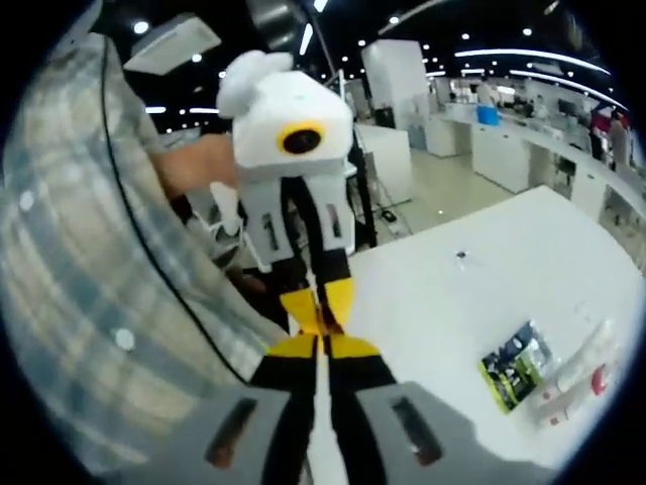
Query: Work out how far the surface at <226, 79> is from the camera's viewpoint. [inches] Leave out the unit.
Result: 3.3
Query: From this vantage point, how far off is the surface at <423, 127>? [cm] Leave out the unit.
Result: 311.0
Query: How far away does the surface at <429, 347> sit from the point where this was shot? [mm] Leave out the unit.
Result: 279
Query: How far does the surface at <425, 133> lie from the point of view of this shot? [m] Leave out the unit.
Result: 2.941
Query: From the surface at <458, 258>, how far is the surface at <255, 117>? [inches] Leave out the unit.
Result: 19.0
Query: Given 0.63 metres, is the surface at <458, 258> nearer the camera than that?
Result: yep
